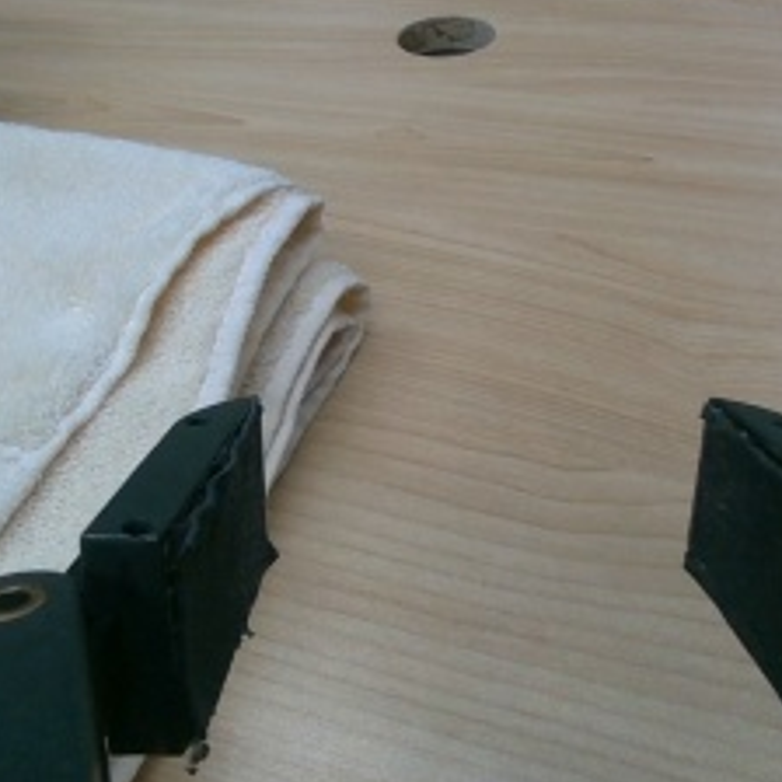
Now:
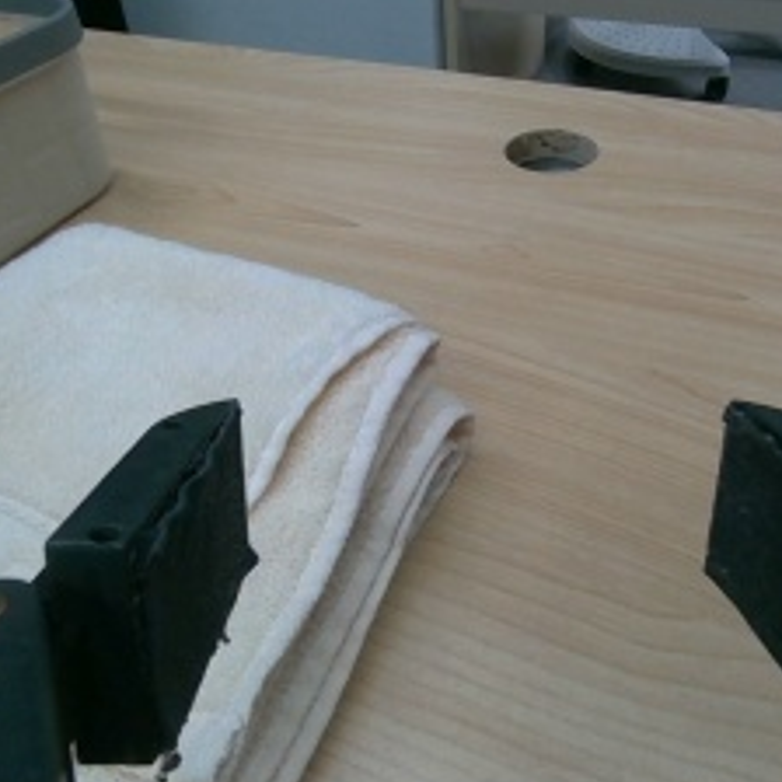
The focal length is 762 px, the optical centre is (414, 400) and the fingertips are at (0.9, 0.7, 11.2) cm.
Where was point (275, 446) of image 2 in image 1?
[139, 316]
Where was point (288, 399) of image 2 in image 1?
[151, 268]
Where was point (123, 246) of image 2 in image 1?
out of view
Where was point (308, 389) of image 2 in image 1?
[174, 255]
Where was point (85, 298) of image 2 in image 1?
out of view
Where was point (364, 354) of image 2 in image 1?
[236, 217]
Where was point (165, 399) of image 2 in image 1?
[15, 283]
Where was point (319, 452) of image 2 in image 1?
[189, 319]
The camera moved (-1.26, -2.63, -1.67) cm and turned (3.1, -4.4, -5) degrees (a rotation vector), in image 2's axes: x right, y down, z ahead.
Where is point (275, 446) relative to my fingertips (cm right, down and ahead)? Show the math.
Match in image 1: (139, 316)
Lens distortion: small
Without the rotation = (139, 316) rotated by (-3.1, 4.4, 5) degrees = (211, 339)
Disparity in y = 339 - 446 = -107 px
Pixels from centre = 339 - 400 = -61 px
Depth = (focal length × move down - pixels from centre × move ahead) / disparity = (762 × (-2.63) - (-61) × (-1.67)) / (-107) = (-2004.06 - 101.87) / (-107) = -2105.93 / (-107) = 19.7 cm
Right of the camera = (x - centre x) × depth / focal length = (275 - 414) × 19.7 / 762 = -3.6 cm
Down from the camera = (y - centre y) × depth / focal length = (446 - 400) × 19.7 / 762 = 1.2 cm
From the fingertips = (right, down, depth) - fingertips = (-3.6, 1.2, 19.7) - (0.9, 0.7, 11.2) = (-4.5, 0.5, 8.5) cm
Would the fingertips close on that exact spot? no
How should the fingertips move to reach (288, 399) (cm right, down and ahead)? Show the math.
Match in image 1: (151, 268)
Lens distortion: small
Without the rotation = (151, 268) rotated by (-3.1, 4.4, 5) degrees = (227, 293)
Disparity in y = 293 - 399 = -106 px
Pixels from centre = 293 - 400 = -107 px
Depth = (focal length × move down - pixels from centre × move ahead) / disparity = (762 × (-2.63) - (-107) × (-1.67)) / (-106) = (-2004.06 - 178.69) / (-106) = -2182.75 / (-106) = 20.6 cm
Right of the camera = (x - centre x) × depth / focal length = (288 - 414) × 20.6 / 762 = -3.4 cm
Down from the camera = (y - centre y) × depth / focal length = (399 - 400) × 20.6 / 762 = 0.0 cm
From the fingertips = (right, down, depth) - fingertips = (-3.4, 0.0, 20.6) - (0.9, 0.7, 11.2) = (-4.3, -0.7, 9.4) cm
Would the fingertips close on that exact spot? no
